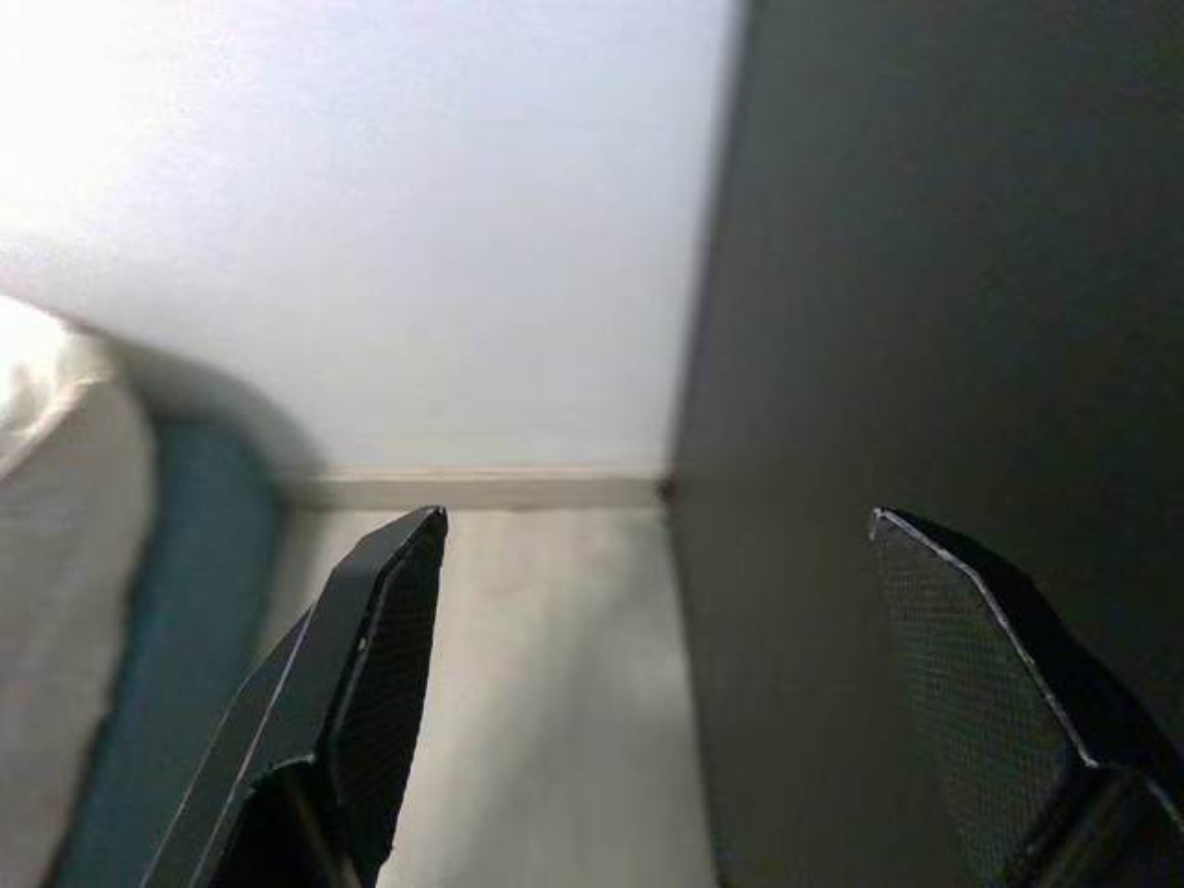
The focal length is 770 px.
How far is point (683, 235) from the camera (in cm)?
60.2
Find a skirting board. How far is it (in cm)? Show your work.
Position in the image: (557, 489)
Edge pixels: (284, 491), (657, 488)
Size in pixels = sqrt((657 - 284)^2 + (491 - 488)^2) = 373 px
Real size ≈ 43.5 cm
Depth = focal length * real size / size in pixels = 770 * 43.5 / 373 = 89.8 cm
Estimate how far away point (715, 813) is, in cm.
70.4
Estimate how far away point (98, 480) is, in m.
0.610
